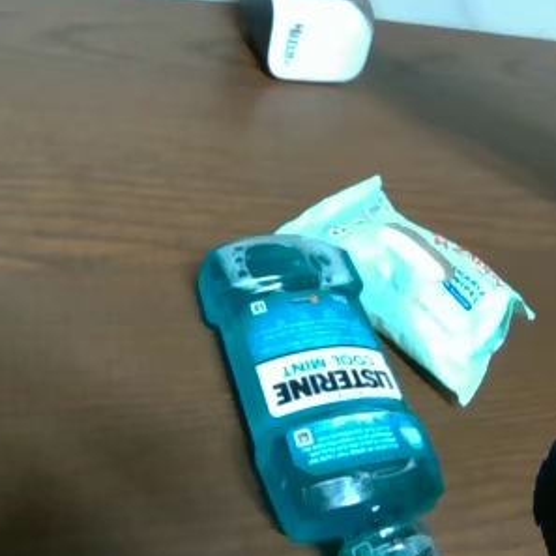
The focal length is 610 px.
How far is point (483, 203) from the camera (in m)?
0.423
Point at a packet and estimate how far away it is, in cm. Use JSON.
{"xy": [440, 304], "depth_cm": 28.7}
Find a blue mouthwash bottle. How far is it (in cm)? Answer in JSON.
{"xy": [345, 457], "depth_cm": 21.1}
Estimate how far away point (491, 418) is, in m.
0.287
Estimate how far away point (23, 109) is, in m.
0.386
